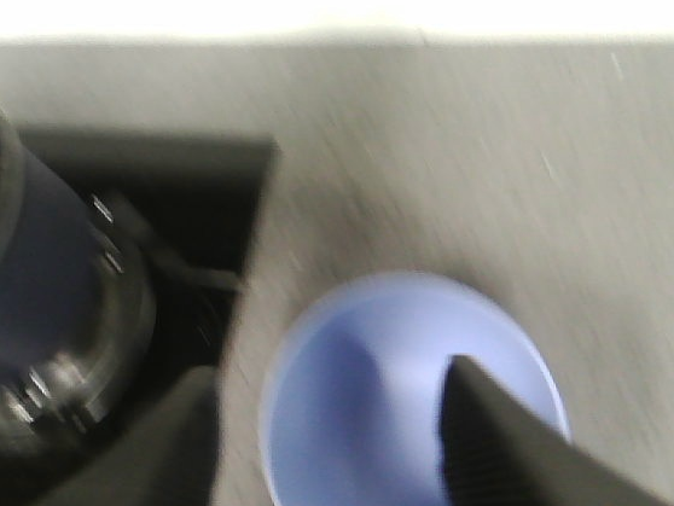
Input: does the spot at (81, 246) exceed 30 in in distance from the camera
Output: No
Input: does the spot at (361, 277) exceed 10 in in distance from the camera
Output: Yes
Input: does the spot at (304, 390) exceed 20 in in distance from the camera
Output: No
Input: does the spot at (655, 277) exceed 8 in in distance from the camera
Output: Yes
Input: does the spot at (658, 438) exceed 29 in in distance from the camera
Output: No
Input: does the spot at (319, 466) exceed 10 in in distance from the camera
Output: Yes
